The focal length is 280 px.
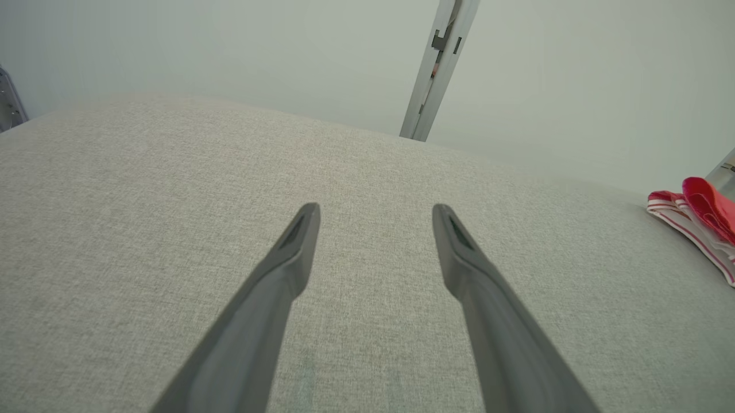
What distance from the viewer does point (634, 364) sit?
0.635 feet

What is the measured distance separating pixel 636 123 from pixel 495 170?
2.161 feet

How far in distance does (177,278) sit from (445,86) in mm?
662

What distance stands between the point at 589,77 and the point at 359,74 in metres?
0.556

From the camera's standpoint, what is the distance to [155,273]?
0.172 metres

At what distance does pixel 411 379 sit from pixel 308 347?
63 mm

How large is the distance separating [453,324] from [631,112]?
87.8 centimetres

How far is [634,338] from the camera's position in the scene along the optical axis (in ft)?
0.692

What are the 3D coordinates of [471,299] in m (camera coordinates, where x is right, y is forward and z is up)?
(0.027, 0.072, -0.027)

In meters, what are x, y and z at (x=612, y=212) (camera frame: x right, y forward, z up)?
(0.339, 0.374, -0.021)

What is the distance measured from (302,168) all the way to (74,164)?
0.197m

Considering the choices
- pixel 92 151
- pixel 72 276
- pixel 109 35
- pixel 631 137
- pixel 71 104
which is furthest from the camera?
pixel 631 137

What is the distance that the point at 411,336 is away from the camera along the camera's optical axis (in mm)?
178

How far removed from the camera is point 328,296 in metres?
0.186

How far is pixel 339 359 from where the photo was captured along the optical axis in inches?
6.26

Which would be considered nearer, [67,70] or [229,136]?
[229,136]

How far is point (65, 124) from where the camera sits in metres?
0.280

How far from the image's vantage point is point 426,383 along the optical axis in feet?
0.524

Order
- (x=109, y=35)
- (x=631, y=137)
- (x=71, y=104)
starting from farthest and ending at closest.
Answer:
(x=631, y=137) > (x=109, y=35) > (x=71, y=104)

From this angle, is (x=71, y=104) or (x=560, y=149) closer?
(x=71, y=104)

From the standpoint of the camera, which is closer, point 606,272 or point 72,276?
point 72,276

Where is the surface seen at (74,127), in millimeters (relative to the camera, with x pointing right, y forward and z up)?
(-308, 277, 74)

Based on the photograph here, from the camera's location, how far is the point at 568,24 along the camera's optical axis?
1.930ft
